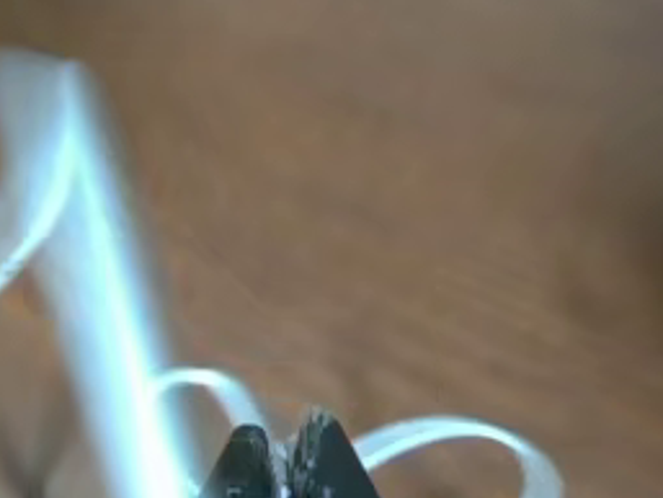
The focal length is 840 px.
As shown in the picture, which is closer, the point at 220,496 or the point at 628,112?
the point at 220,496

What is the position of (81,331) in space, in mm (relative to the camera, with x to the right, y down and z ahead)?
(-101, 33, 331)

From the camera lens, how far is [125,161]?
35.3 centimetres

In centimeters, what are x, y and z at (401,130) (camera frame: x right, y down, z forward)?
(2.8, -4.9, 34.5)

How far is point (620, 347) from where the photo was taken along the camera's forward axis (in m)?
0.310

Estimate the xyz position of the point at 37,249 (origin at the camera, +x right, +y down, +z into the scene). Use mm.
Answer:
(-124, 0, 345)

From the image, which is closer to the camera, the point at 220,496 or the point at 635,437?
the point at 220,496

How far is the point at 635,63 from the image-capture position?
344 mm

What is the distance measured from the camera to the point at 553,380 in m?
0.308

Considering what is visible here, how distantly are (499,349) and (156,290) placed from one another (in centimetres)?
13.4

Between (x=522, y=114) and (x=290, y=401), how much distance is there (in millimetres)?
146

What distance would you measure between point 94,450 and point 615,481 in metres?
0.187

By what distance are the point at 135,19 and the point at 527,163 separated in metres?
0.187

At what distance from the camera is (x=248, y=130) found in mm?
351

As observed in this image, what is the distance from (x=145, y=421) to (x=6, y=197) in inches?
4.66

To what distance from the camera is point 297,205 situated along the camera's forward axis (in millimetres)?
339

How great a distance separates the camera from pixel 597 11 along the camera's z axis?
35.2cm

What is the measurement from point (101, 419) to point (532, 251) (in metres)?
0.176

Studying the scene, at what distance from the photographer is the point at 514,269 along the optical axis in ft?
1.057

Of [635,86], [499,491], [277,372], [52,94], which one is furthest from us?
[52,94]

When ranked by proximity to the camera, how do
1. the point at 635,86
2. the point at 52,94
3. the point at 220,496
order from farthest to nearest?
the point at 52,94 → the point at 635,86 → the point at 220,496

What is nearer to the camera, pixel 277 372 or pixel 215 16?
pixel 277 372

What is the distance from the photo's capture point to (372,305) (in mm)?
323
